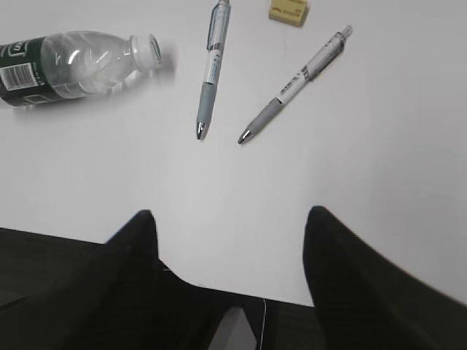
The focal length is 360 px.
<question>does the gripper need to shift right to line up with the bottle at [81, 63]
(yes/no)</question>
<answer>No.</answer>
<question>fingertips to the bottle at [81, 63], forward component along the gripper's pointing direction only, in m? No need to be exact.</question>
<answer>Estimated 0.23 metres.</answer>
